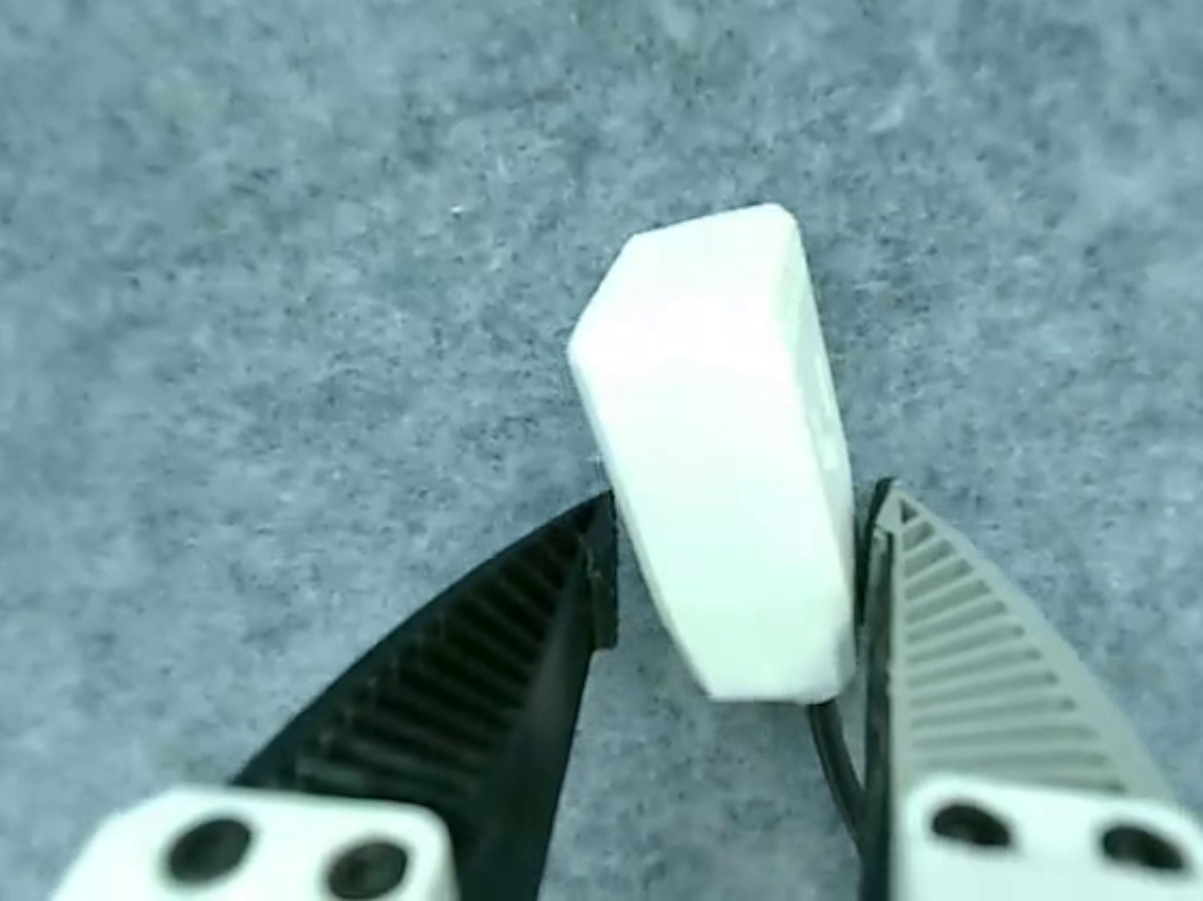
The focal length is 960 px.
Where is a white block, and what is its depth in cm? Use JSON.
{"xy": [698, 360], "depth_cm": 9.5}
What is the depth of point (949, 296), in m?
0.118
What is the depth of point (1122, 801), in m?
0.076
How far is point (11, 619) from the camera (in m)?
0.134
